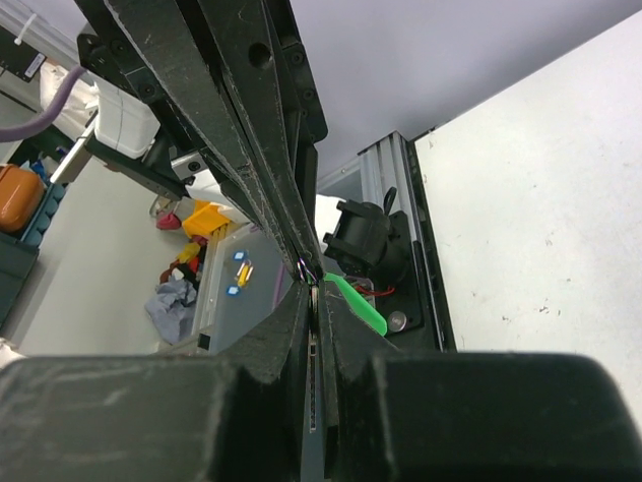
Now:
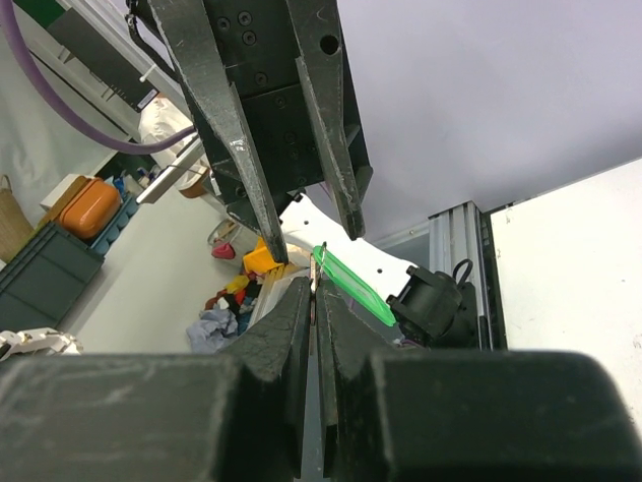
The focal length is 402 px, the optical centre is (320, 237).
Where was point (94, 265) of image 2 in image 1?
[30, 259]
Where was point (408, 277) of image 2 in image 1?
[340, 212]
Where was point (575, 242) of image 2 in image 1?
[492, 156]
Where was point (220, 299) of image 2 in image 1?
[174, 270]
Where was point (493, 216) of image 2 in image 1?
[417, 143]
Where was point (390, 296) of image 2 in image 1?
[326, 234]
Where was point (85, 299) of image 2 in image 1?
[28, 295]
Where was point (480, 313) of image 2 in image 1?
[414, 239]
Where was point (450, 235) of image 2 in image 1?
[379, 168]
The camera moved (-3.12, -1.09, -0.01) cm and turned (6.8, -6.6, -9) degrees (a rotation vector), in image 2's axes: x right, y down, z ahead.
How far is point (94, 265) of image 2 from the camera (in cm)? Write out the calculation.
Match in image 1: (30, 259)
Lens distortion: small
With the camera's turn undone = (30, 259) rotated by (-6.8, 6.6, 9) degrees = (90, 264)
Shift in x = 90 - 94 = -4 px, too small to triangulate
Depth: about 209.4 cm
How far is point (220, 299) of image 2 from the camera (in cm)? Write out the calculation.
Match in image 1: (174, 270)
Lens distortion: small
With the camera's turn undone = (174, 270) rotated by (-6.8, 6.6, 9) degrees = (216, 297)
Shift in x = 216 - 220 = -4 px, too small to triangulate
Depth: about 254.6 cm
